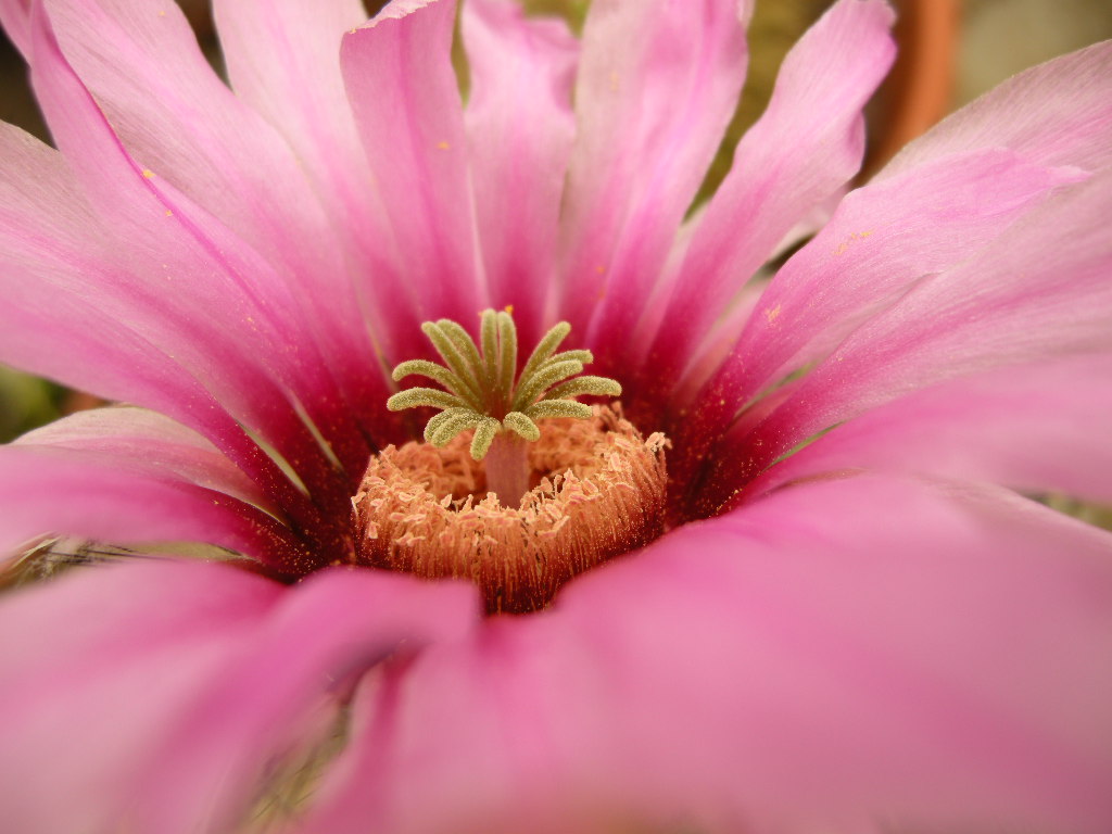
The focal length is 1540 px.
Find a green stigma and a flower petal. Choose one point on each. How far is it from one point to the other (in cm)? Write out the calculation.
Green stigma: pixel (495, 381), depth ≈ 10.4 cm
Flower petal: pixel (201, 277), depth ≈ 9.5 cm
Difference in the image plane ≈ 1.9 cm
Depth difference = 10.4 − 9.5 = 0.9 cm
Total distance = √(difference in the image plane² + depth difference²) = √(1.9² + 0.9²) = 2.1 cm
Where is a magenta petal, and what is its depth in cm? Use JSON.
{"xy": [877, 260], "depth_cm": 9.2}
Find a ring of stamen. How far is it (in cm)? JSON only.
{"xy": [526, 538], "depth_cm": 9.9}
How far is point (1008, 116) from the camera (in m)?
0.094
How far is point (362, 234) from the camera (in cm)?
10.8
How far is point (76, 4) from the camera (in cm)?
9.5
